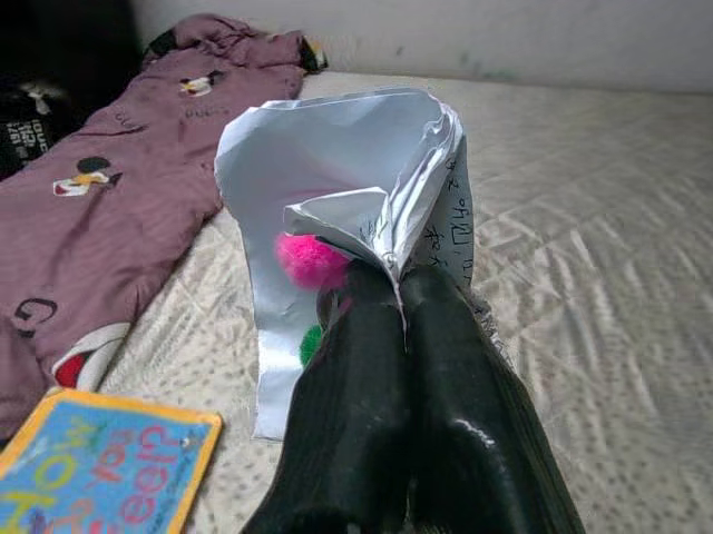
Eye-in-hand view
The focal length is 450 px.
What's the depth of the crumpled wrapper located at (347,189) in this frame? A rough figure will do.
The depth is 11cm.
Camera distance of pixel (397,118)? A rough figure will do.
Close to 10cm.
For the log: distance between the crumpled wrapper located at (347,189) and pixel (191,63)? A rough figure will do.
About 125cm apart.
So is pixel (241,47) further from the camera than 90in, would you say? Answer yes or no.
no
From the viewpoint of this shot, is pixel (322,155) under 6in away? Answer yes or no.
yes
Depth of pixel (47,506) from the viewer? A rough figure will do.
Pixel (47,506) sits about 38cm away.
